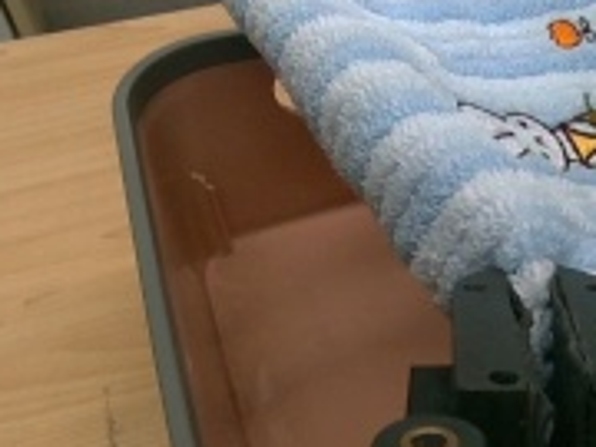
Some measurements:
Input: Which of the spot at (38, 41) or the spot at (240, 193) is the shorter distance from the camera?
Output: the spot at (240, 193)
Input: camera distance: the spot at (61, 223) less than the spot at (276, 316)? Yes or no?
Output: no
Input: camera to the spot at (144, 428) distance pls
Output: around 25.8 centimetres
